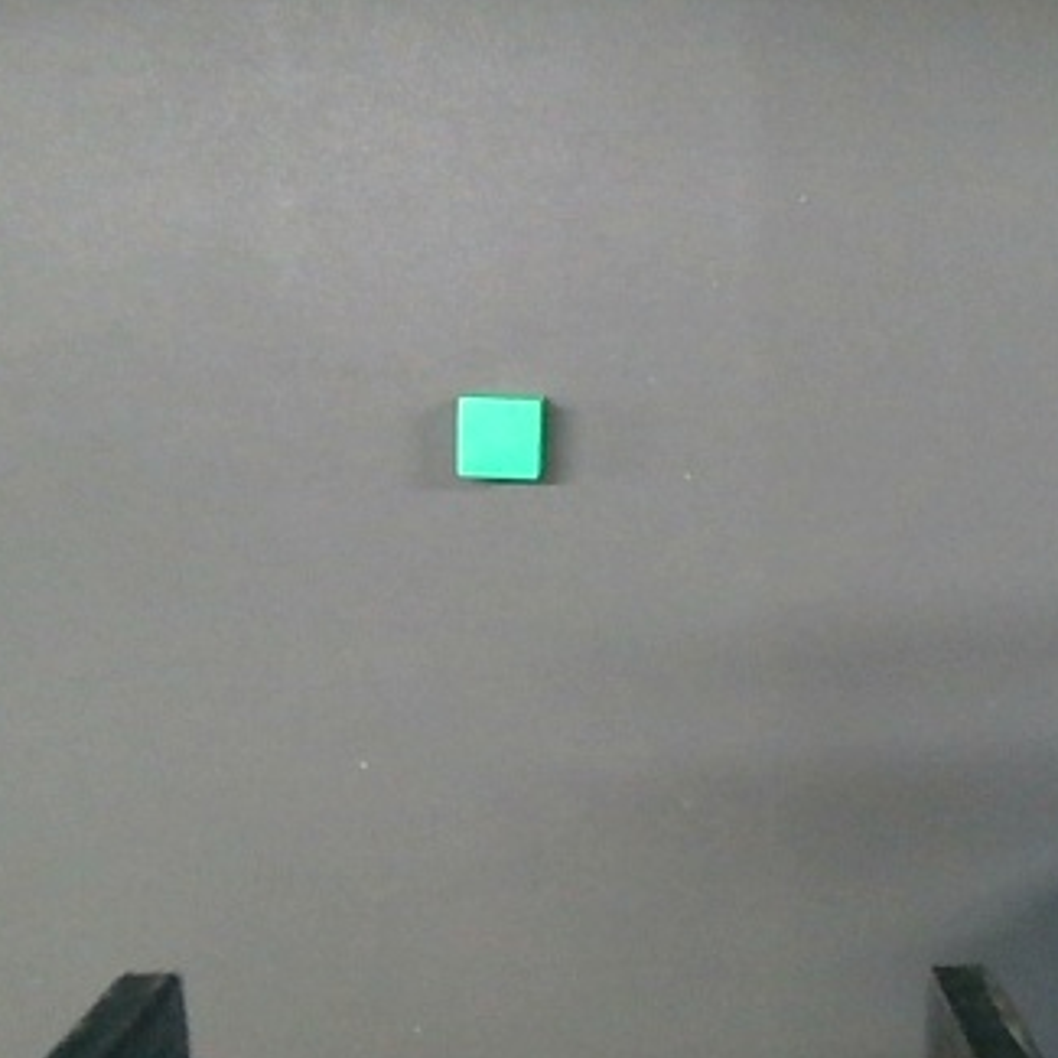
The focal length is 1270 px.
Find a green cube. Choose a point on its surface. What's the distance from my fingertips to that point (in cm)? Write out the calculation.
Where the fingertips would meet: at (562, 1054), depth ≈ 16.4 cm
Green cube: at (496, 424), depth ≈ 56.1 cm
Forward = object depth - fingertip depth = 56.1 - 16.4 = 39.7 cm
Right of the fingertips ≈ -5.4 cm
Down from the fingertips ≈ -13.0 cm
Distance = √(forward² + right² + down²) = √(39.7² + (-5.4)² + (-13.0)²) = 42.1 cm
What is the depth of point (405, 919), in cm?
63.7
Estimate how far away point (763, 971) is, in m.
0.643
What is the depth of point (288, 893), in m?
0.634
